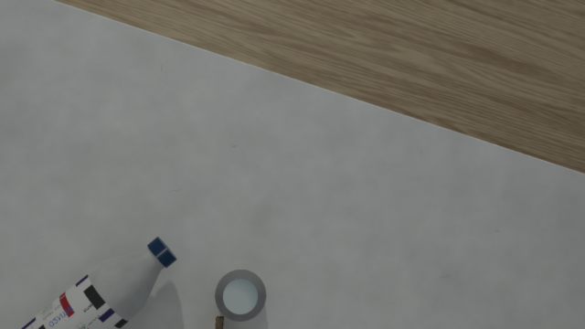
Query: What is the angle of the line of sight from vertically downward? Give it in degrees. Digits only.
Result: 11
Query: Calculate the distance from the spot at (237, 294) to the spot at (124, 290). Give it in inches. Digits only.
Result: 4.5
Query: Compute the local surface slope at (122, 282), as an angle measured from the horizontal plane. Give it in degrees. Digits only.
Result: 25
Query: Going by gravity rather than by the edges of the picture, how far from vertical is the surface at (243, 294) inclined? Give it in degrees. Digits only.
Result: 90
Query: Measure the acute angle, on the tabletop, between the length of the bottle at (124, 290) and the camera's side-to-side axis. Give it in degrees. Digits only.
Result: 41
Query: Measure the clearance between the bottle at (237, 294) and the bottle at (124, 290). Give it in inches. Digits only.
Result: 1.9
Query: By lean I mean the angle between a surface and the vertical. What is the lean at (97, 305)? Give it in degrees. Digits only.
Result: 84
